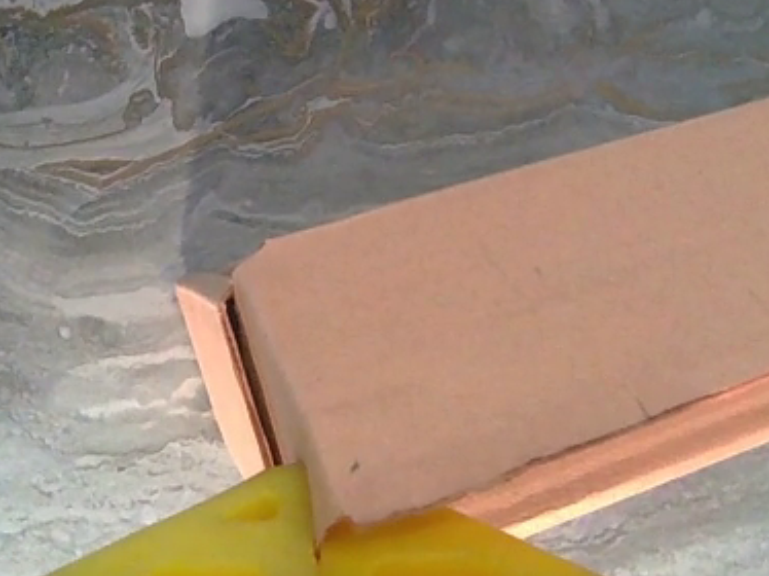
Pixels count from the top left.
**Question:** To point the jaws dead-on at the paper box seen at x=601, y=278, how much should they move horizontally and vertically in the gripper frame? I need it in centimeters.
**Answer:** Right by 3.4 cm; up by 2.4 cm.

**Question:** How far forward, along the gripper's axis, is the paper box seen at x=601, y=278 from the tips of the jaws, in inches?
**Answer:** Approx. 0.5 in.

